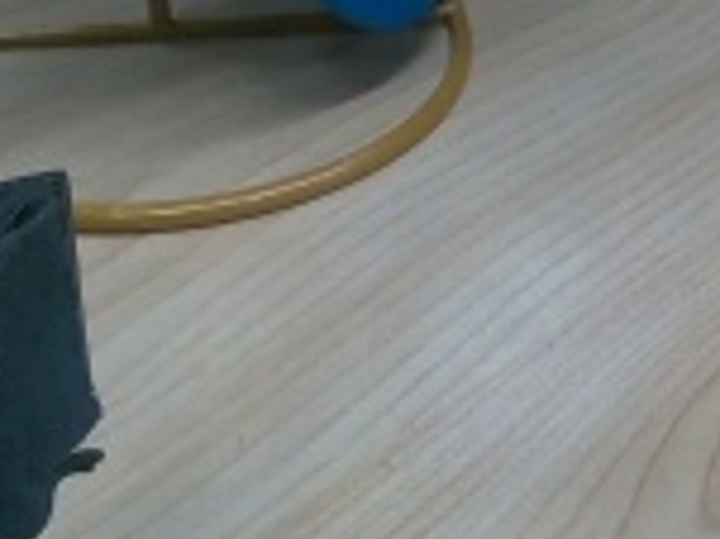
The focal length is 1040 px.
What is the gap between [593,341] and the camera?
0.631 feet

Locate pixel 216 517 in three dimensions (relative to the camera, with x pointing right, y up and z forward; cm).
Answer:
(-2.2, -3.8, 16.6)

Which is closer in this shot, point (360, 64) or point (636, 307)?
point (636, 307)

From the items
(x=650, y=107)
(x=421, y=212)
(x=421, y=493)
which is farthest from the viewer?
(x=650, y=107)

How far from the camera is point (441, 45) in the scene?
27.3 cm

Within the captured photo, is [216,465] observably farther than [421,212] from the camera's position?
No

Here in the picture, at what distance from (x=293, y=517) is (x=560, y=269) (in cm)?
7.6

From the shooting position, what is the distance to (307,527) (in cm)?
16.4

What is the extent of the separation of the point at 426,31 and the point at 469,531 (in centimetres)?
15.7

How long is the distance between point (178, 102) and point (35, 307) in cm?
17.5

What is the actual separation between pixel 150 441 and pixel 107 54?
128mm

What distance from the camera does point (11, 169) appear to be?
0.233m

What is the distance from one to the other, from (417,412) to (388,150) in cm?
7.4

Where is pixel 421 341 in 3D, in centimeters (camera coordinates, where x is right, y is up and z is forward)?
(1.2, -1.3, 19.3)

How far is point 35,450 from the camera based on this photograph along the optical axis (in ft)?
0.280

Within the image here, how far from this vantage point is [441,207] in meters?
0.222

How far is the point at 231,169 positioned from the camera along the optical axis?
23.2 centimetres

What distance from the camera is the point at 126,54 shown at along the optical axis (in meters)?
0.270

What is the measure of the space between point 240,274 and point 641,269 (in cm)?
8.0

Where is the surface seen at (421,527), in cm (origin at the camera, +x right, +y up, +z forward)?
(1.0, -3.9, 16.3)

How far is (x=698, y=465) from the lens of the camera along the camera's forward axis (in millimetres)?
170

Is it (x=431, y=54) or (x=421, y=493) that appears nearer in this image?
(x=421, y=493)

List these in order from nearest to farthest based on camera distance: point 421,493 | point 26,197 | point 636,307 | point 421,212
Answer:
point 26,197 → point 421,493 → point 636,307 → point 421,212
